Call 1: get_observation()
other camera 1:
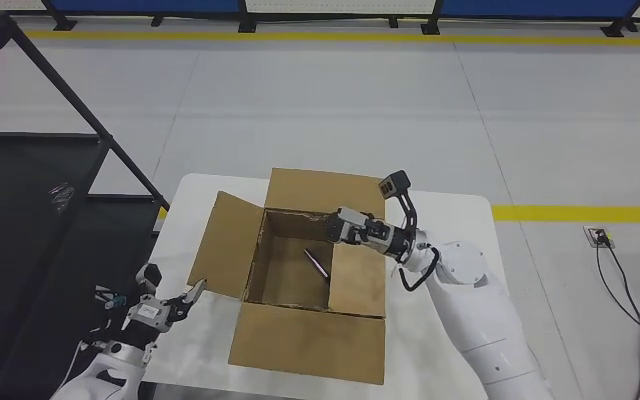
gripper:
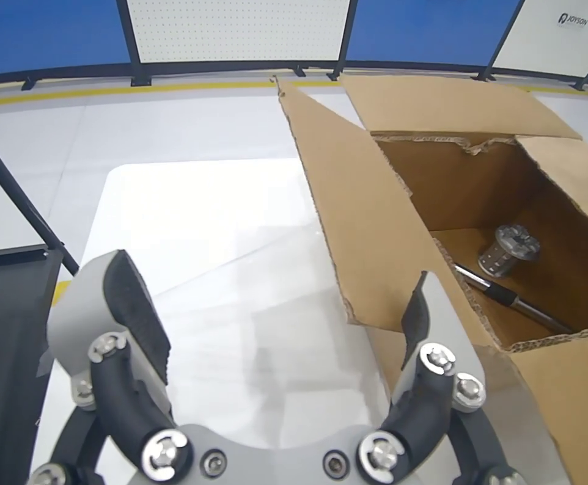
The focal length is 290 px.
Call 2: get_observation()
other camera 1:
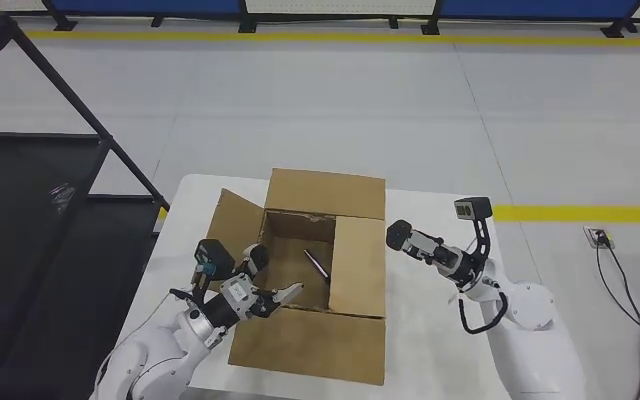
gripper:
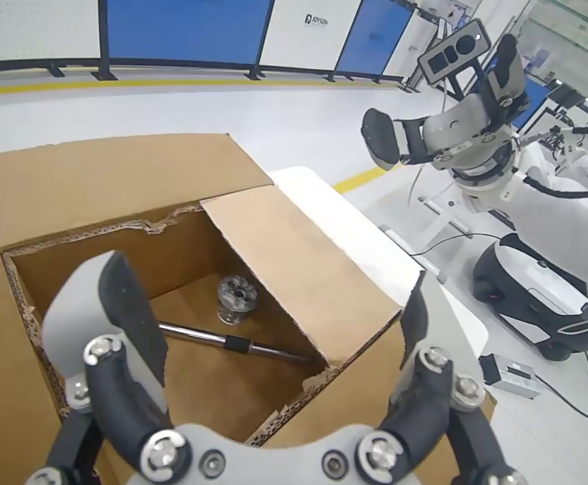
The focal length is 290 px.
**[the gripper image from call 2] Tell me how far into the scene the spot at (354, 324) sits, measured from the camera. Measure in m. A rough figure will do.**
I'd say 0.3 m.

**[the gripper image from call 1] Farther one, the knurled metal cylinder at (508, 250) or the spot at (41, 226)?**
The spot at (41, 226) is further away.

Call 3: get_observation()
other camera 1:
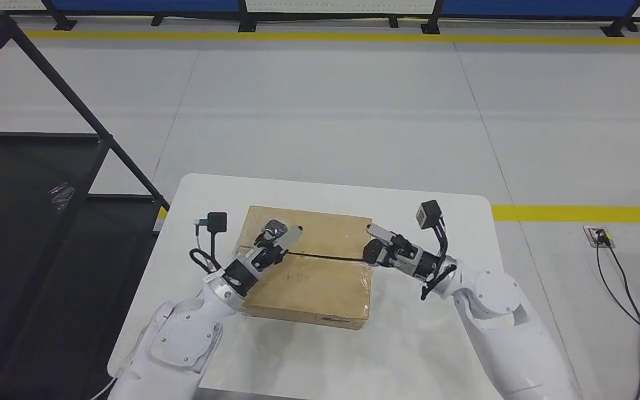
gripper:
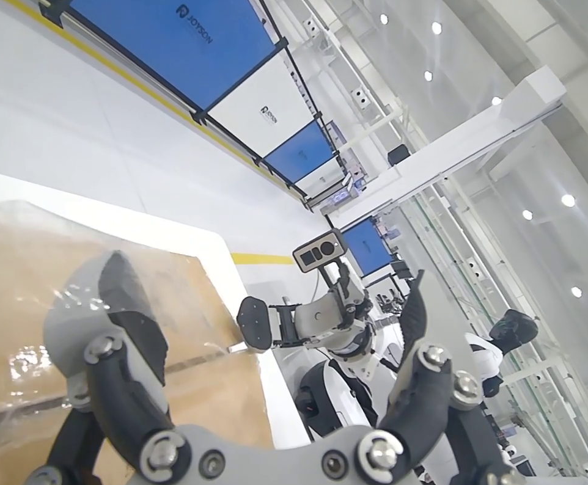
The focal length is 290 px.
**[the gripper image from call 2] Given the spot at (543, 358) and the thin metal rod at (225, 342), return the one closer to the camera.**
The thin metal rod at (225, 342) is closest.

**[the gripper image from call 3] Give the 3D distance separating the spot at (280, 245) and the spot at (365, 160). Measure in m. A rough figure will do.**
Best guess: 3.8 m.

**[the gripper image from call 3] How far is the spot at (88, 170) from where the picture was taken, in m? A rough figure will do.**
1.3 m.

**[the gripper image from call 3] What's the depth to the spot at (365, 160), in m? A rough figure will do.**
I'd say 6.3 m.

